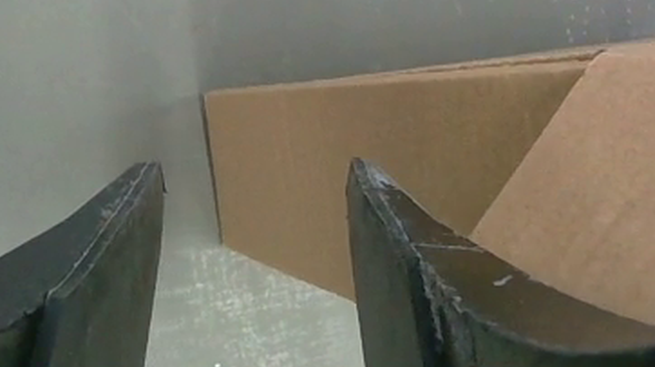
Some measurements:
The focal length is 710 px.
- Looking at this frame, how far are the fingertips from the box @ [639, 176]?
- ~3.0 in
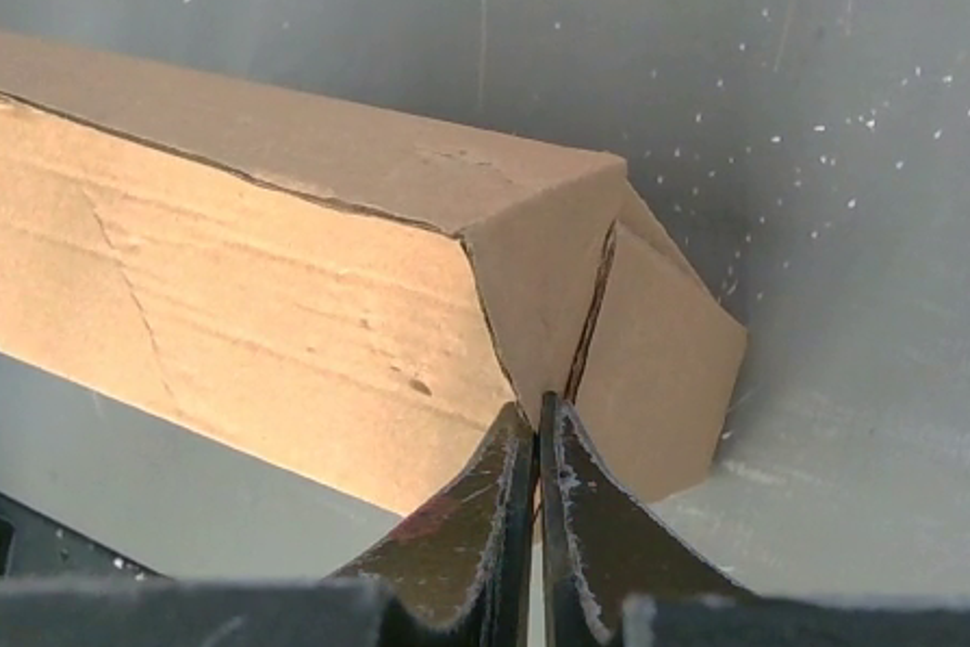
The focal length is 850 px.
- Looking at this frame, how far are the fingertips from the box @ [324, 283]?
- ~2.1 in
